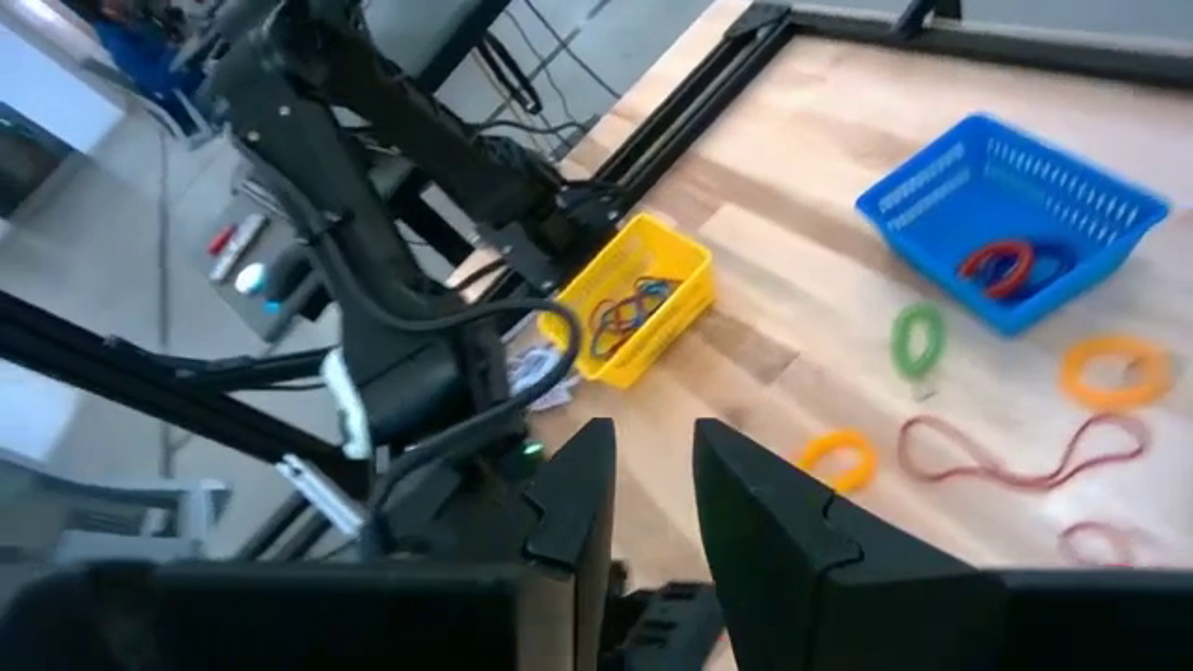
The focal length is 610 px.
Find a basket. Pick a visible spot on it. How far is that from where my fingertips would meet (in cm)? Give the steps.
Where the fingertips would meet: at (655, 440), depth ≈ 10.9 cm
Basket: at (992, 187), depth ≈ 47.6 cm
Forward = object depth − fingertip depth = 47.6 − 10.9 = 36.7 cm
Right of the fingertips ≈ 30.3 cm
Down from the fingertips ≈ -13.8 cm
Straight-line distance = √(forward² + right² + down²) = √(36.7² + 30.3² + (-13.8)²) = 49.6 cm
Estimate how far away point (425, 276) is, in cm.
32.4
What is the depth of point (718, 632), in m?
0.30
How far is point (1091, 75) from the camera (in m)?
0.48
